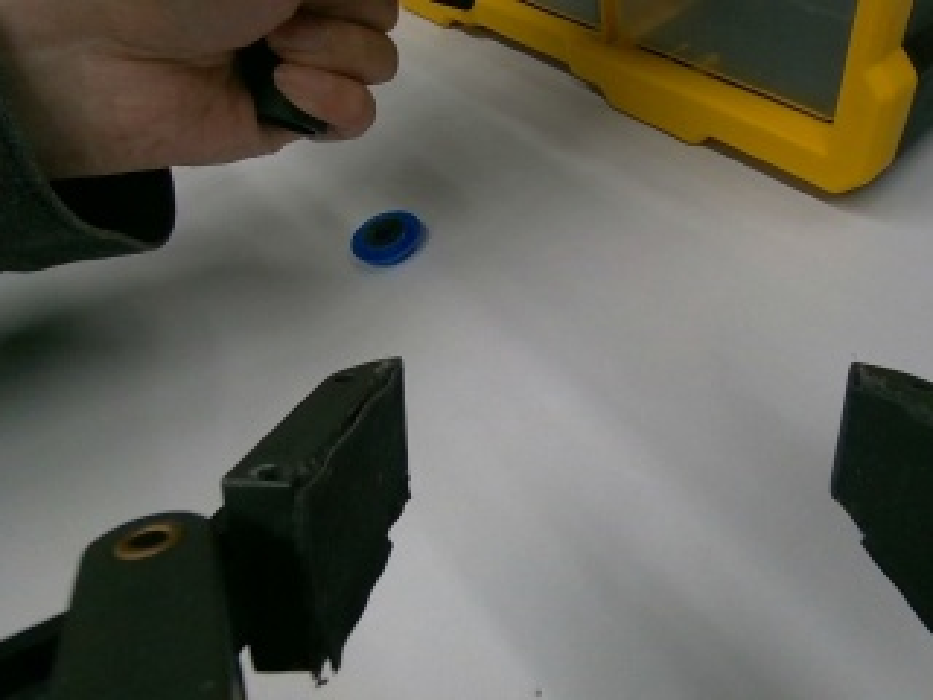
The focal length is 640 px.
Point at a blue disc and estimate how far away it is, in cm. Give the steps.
Pixel: (386, 240)
Edges: (354, 255), (422, 221)
Span in pixels = √((422 − 354)² + (255 − 221)²) = 76 px
Physical span ≈ 3.0 cm
Distance from the camera = focal length × physical span ÷ span in pixels = 640 × 3.0 ÷ 76 = 25.3 cm
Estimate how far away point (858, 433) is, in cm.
9.6
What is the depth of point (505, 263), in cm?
24.3
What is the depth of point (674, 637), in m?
0.155
